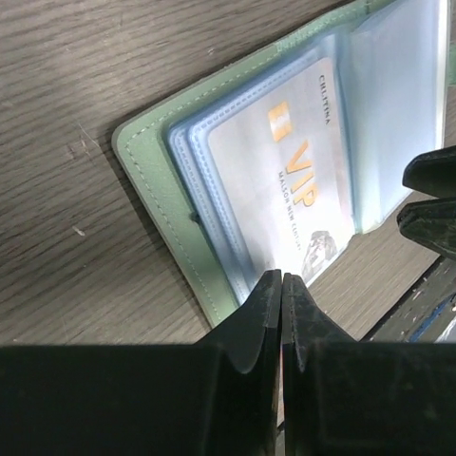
Q: If the card holder at (380, 38) were pushed sideways toward the image's middle, would it go right or left?
A: left
Q: A vertical line starts at the photo's centre and slides sideways. To cross the card holder at (380, 38) before reaching a side edge, which way should it slide, right or left?
A: right
